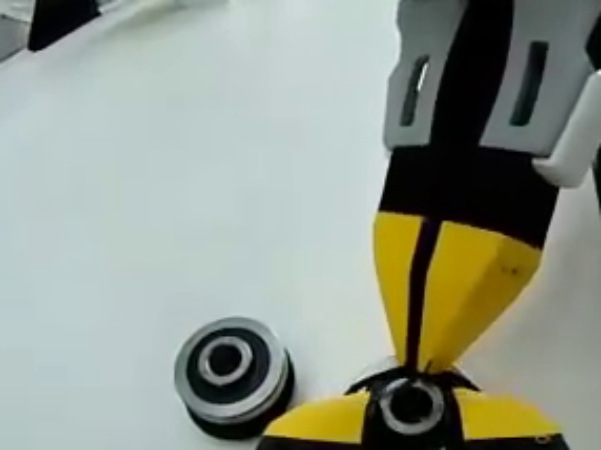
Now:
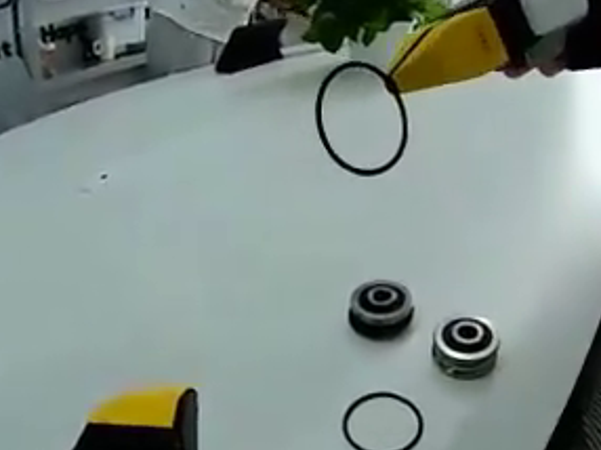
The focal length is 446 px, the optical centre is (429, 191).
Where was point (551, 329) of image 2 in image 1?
[541, 325]
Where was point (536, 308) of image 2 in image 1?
hidden
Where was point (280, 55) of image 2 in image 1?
[98, 14]
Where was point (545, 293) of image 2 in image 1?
hidden
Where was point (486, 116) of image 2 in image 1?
[336, 14]
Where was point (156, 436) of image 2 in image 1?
on the gripper
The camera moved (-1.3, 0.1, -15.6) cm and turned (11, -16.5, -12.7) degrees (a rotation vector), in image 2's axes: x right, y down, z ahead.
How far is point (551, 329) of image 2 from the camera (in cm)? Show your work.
In image 1: (541, 325)
Lens distortion: too large to triangulate
Depth by eye ≈ 29.4 cm
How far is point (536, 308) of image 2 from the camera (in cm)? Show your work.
In image 1: hidden, so can't triangulate
Depth by eye ≈ 31.2 cm
